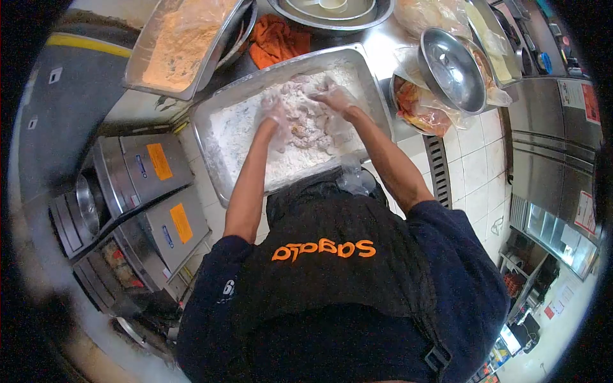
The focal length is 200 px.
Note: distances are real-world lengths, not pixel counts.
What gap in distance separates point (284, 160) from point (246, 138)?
0.137 meters

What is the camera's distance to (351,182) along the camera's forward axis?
1.228ft

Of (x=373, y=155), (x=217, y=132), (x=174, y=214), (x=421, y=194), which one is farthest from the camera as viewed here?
(x=174, y=214)

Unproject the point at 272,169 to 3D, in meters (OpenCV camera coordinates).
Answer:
(-0.111, -0.059, 0.592)

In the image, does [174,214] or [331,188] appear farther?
[174,214]

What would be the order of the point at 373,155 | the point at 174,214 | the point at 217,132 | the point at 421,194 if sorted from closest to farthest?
1. the point at 421,194
2. the point at 373,155
3. the point at 217,132
4. the point at 174,214

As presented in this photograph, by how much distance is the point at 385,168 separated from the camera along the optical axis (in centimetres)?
39.3

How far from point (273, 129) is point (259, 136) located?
1.70 inches

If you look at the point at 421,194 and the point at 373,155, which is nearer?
the point at 421,194

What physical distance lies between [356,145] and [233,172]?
15.76 inches

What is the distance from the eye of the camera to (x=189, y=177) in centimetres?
123.6

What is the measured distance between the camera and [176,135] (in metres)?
1.319

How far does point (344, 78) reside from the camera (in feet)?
1.708

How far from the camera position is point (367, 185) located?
358 millimetres

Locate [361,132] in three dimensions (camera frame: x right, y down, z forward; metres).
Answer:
(0.121, -0.128, 0.426)

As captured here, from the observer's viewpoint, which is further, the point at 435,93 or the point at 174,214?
the point at 174,214

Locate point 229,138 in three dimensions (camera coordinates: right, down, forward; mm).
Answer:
(-250, -160, 574)

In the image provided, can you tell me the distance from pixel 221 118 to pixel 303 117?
0.271 m

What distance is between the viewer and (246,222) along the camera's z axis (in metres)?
0.390

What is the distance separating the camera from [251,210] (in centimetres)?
40.4

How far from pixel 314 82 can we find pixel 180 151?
124.8 centimetres

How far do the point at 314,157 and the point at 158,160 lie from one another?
1028 millimetres

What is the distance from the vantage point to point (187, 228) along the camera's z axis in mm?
1068
